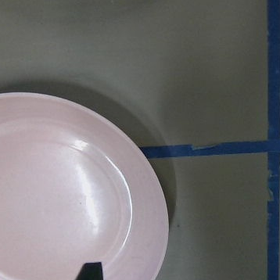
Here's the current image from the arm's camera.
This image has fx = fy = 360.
Q: Left of the end effector or right of it, where's the pink plate at pixel 41,207?
A: left
Q: How much farther forward along the approach axis is the pink plate at pixel 41,207 than the fingertips (mm)?
A: 117mm
